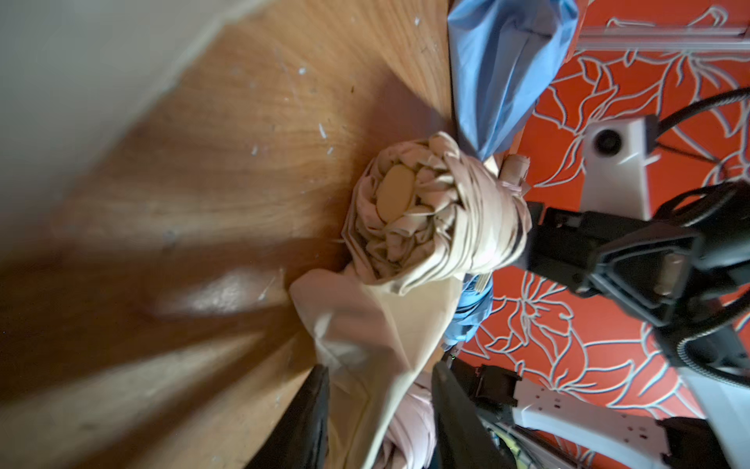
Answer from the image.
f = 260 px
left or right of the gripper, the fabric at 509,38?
Right
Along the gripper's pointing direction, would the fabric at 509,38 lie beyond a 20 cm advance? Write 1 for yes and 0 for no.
0
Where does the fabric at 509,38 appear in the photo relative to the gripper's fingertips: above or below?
Above
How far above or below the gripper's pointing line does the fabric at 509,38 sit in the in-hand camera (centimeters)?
Up 10.8 cm
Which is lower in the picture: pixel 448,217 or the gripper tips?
The gripper tips
